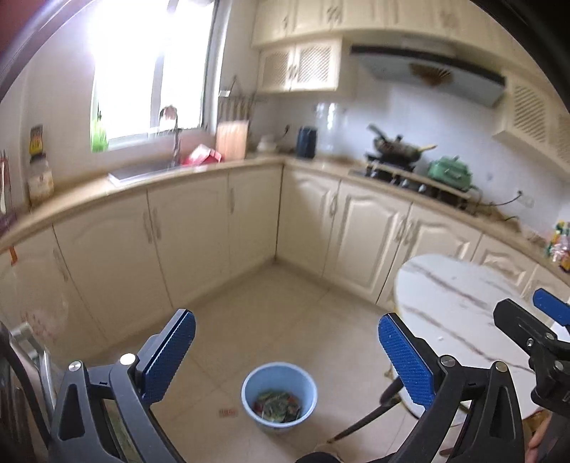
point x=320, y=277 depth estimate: 1509 mm.
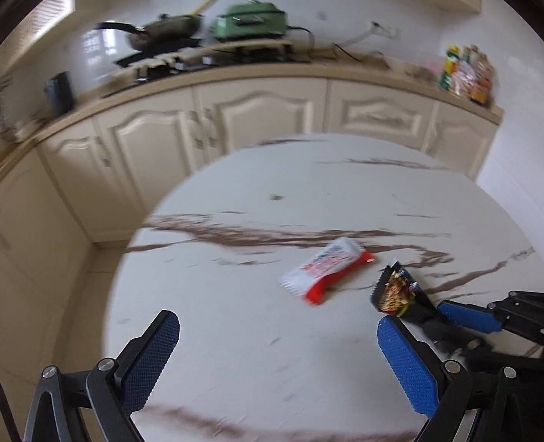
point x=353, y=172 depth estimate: 317 mm.
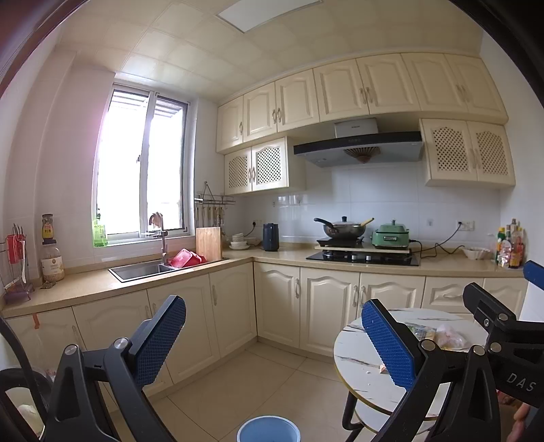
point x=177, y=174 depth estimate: 1932 mm.
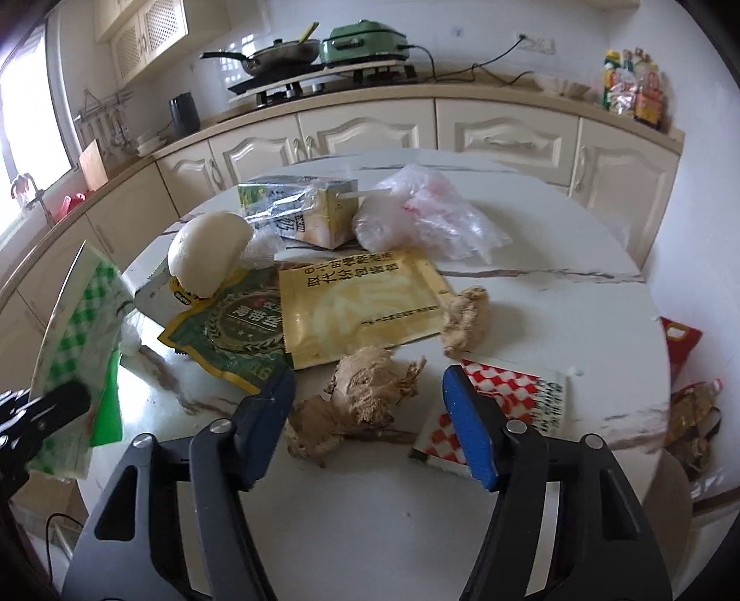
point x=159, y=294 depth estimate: 158 mm.
